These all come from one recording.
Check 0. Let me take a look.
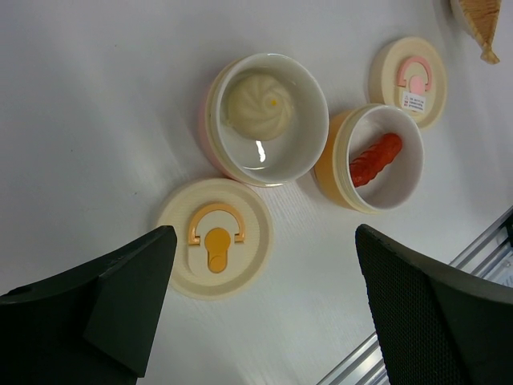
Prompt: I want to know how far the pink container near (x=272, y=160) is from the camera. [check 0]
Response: ~31.2 cm

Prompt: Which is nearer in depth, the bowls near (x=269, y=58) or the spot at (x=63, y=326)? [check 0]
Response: the spot at (x=63, y=326)

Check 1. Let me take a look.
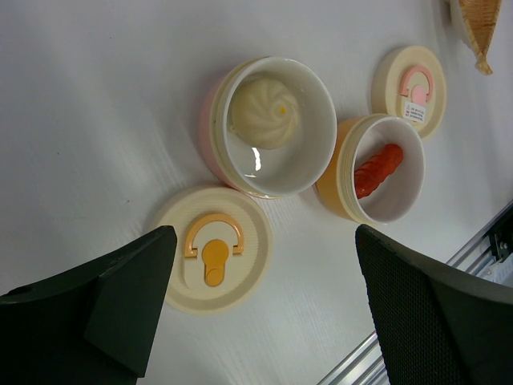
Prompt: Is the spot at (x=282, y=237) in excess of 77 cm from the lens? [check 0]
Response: no

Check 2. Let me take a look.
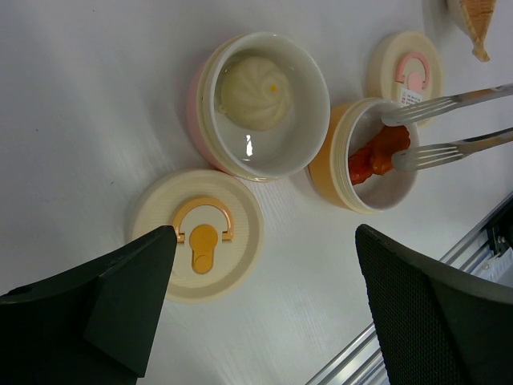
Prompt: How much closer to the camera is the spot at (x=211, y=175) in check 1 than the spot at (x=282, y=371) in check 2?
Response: 6.1 cm

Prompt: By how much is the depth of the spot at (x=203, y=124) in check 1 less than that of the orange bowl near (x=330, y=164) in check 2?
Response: 4.1 cm

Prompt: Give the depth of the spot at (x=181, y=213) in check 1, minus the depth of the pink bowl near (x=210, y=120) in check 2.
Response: 3.9 cm

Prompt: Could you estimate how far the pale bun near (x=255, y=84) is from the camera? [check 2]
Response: ~23.5 cm

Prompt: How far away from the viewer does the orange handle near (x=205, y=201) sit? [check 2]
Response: ~26.1 cm

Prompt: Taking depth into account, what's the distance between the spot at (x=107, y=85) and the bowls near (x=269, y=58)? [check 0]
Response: ~13.6 cm

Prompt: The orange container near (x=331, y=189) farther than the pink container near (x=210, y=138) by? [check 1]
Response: ~7.7 cm

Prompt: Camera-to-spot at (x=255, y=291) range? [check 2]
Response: ~31.3 cm

